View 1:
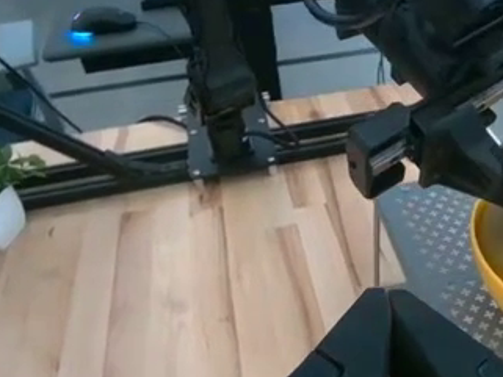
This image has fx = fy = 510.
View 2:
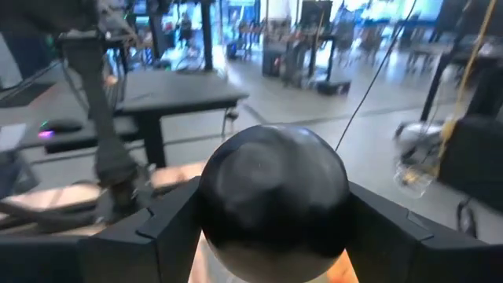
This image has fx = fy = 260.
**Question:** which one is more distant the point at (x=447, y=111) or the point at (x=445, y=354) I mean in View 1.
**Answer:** The point at (x=447, y=111)

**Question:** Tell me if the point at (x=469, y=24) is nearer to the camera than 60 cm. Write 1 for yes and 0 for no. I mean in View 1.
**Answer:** 1

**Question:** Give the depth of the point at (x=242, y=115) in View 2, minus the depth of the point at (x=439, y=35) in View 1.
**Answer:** 331.4 cm

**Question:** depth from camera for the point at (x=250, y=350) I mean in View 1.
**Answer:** About 53.3 cm

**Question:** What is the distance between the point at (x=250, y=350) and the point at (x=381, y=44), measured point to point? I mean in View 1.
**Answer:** About 35.2 cm

